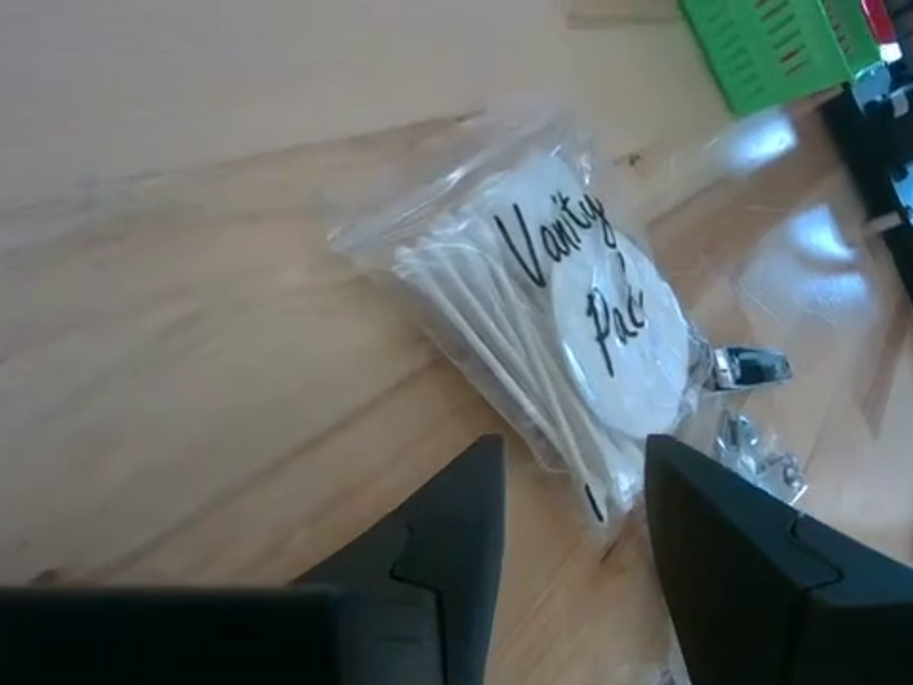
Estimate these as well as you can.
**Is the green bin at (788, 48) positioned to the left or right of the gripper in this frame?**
right

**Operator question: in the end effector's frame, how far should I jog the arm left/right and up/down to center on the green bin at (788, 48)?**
right by 11.0cm, then up by 8.9cm

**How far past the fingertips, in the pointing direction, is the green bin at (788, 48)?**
21.9cm

